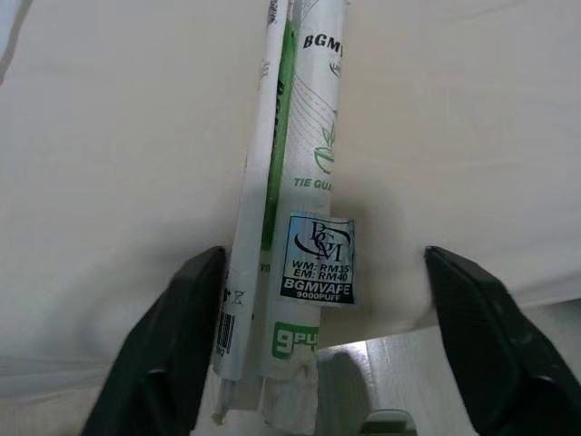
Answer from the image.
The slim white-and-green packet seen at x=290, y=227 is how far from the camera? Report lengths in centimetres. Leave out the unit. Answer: 9.5
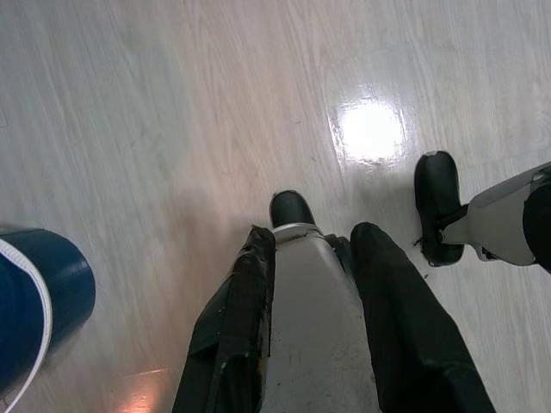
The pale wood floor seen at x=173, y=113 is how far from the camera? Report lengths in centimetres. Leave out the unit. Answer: 60.4
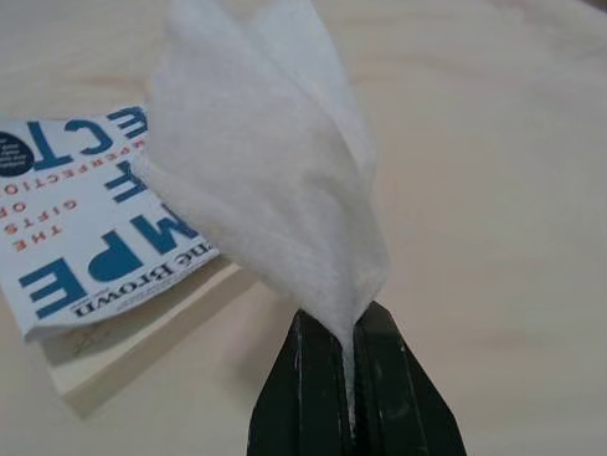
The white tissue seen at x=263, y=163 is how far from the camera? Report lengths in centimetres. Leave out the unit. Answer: 10.0
